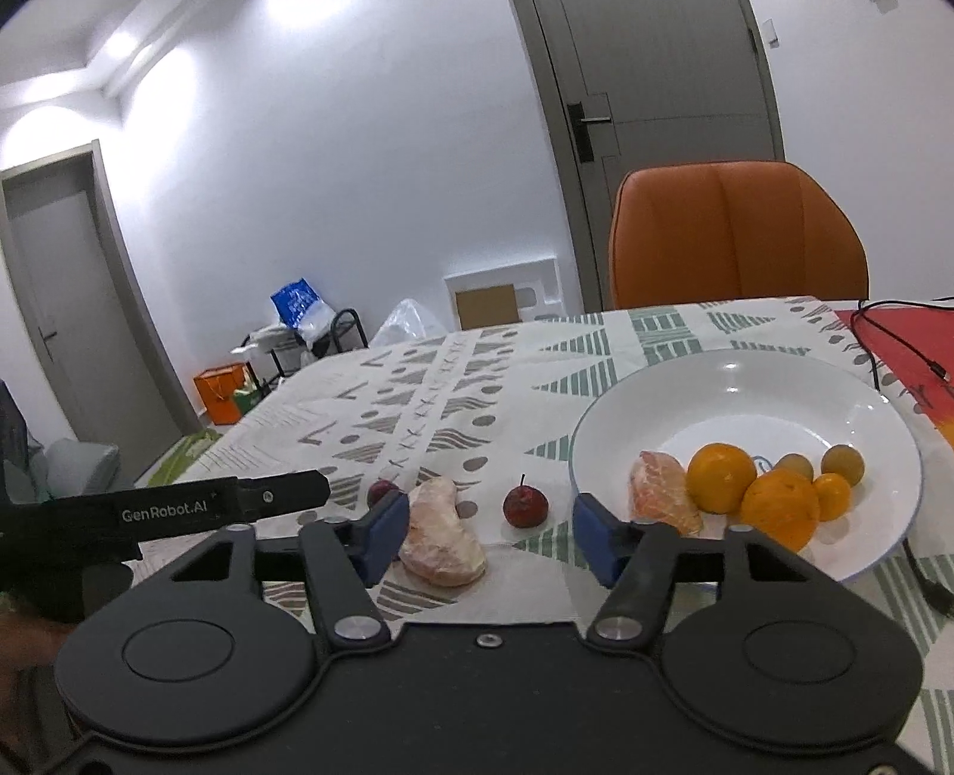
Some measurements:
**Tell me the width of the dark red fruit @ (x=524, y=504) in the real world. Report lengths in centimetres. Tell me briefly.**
About 2.5 centimeters, judging by the image.

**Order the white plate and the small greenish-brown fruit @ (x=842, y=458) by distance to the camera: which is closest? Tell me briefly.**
The small greenish-brown fruit, it seems.

